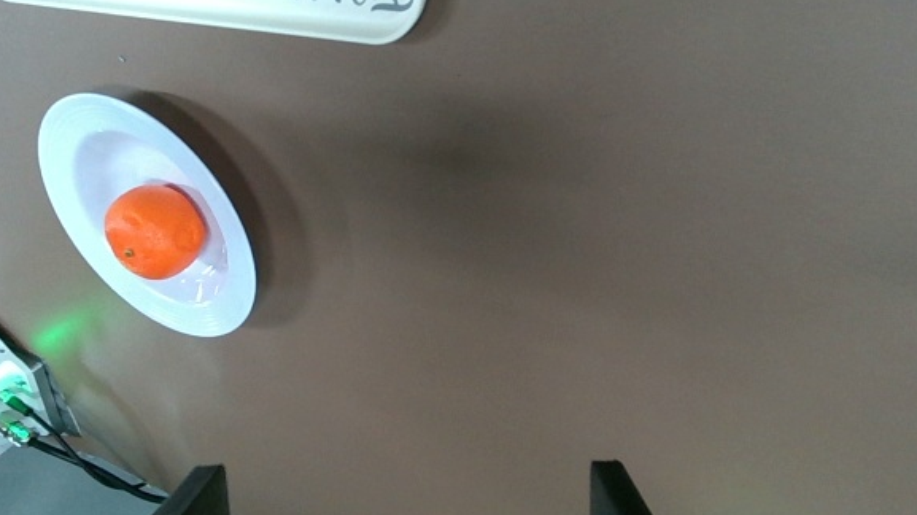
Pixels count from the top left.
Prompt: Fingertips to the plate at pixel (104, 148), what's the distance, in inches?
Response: 17.3

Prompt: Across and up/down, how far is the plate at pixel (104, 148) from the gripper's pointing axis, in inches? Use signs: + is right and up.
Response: (-10.3, 3.9)

